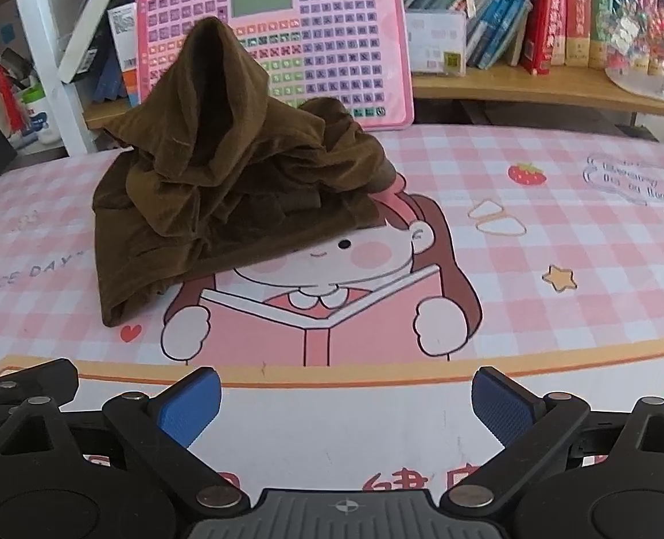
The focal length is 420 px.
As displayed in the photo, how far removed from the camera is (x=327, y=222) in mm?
320

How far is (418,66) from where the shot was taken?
1.528ft

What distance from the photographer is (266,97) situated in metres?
0.222

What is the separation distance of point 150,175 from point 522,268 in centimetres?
26.3

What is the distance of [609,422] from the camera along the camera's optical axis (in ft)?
0.246

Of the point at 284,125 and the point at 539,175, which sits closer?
the point at 284,125

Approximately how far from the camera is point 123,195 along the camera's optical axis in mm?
308

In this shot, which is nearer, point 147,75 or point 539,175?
point 539,175

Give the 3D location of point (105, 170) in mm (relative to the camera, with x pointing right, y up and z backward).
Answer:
(-282, 123, -470)

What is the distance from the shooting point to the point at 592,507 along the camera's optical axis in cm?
4.7

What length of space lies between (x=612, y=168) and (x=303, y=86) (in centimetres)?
34.4

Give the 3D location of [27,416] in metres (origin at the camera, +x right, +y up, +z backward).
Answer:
(-0.062, -0.030, -0.068)

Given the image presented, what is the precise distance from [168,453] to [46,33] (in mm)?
588

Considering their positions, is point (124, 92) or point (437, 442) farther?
point (124, 92)

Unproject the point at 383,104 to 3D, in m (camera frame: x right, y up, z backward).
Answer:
(0.055, 0.180, -0.442)

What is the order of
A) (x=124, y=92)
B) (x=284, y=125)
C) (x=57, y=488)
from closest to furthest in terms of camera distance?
(x=57, y=488) → (x=284, y=125) → (x=124, y=92)

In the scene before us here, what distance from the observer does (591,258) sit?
278 millimetres

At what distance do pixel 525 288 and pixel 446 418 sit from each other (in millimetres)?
112

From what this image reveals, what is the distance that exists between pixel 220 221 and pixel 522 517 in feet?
0.941

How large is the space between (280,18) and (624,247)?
0.413 metres

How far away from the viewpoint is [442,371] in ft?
0.745

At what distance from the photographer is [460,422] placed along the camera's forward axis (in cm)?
20.3

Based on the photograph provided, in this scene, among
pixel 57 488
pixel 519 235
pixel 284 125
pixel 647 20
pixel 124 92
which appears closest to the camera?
pixel 57 488
